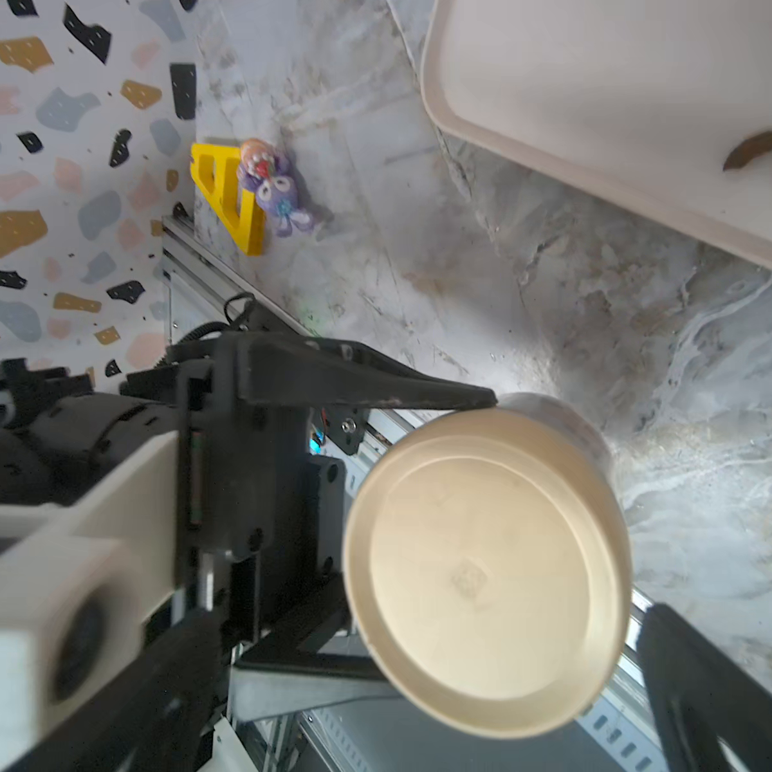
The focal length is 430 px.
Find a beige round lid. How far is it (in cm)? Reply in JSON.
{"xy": [488, 564], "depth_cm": 10.9}
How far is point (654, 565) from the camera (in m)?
0.27
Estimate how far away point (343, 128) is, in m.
0.35
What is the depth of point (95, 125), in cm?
48.2
